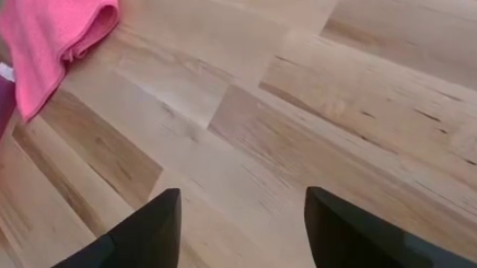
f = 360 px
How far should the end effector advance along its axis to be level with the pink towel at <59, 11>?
283 mm

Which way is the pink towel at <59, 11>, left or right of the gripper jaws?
left

